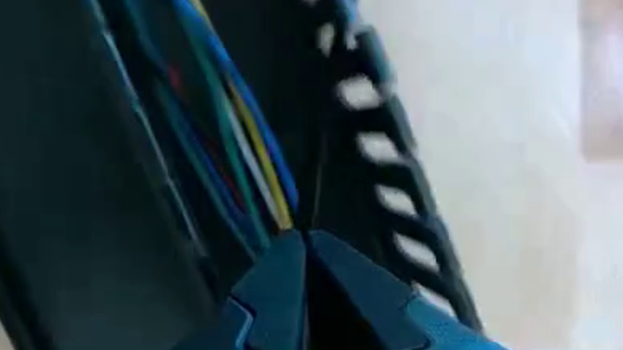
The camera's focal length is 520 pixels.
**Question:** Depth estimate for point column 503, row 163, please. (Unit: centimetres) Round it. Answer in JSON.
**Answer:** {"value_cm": 16}

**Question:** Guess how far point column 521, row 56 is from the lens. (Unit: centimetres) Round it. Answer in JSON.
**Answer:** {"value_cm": 16}

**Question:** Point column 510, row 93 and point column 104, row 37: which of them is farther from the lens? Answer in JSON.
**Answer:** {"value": "point column 510, row 93"}

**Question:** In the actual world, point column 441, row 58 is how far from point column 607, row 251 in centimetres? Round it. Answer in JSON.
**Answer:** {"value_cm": 8}

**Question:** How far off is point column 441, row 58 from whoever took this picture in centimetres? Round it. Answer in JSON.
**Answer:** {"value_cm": 15}

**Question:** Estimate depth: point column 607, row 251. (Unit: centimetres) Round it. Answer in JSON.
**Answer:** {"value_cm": 17}

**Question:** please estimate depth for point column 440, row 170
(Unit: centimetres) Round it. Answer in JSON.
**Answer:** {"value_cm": 16}

